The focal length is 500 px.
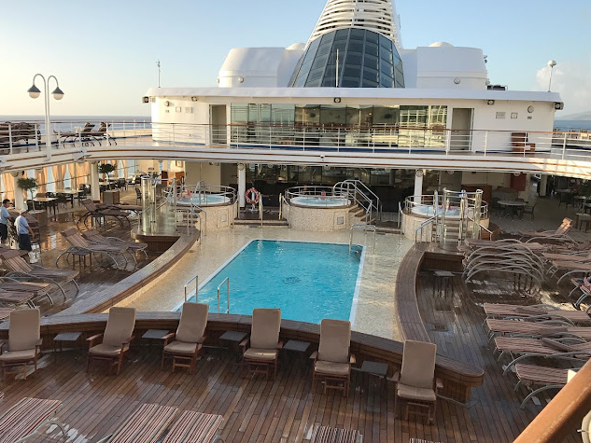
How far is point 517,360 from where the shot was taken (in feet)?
20.4

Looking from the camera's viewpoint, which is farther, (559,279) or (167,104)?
(167,104)

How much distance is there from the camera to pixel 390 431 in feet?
17.2

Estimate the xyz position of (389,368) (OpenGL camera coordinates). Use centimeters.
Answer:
(115, -180, -625)

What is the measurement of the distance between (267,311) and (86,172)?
20.5m

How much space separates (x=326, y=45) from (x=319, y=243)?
1433cm

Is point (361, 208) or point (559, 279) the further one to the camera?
point (361, 208)

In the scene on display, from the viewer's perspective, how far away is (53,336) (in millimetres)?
6757

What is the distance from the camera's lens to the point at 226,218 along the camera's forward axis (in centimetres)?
1599

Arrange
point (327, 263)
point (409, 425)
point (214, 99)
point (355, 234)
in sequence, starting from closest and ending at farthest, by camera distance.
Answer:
point (409, 425) < point (327, 263) < point (355, 234) < point (214, 99)

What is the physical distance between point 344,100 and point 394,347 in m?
14.7

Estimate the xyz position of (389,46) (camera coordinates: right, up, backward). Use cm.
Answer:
(481, 898, -2572)

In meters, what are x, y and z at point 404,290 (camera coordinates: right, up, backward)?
(1.90, -1.20, -8.87)

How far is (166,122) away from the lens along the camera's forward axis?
21.1 m

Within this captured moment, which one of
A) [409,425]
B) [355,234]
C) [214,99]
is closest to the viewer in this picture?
[409,425]

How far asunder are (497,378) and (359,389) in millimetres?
1833

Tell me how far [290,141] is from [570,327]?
14642 millimetres

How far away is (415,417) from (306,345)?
1.61 metres

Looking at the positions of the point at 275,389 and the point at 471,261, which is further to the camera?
the point at 471,261

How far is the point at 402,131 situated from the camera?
19890 millimetres

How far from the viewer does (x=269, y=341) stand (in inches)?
253

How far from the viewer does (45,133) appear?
49.0ft

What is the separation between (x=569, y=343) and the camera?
21.9ft
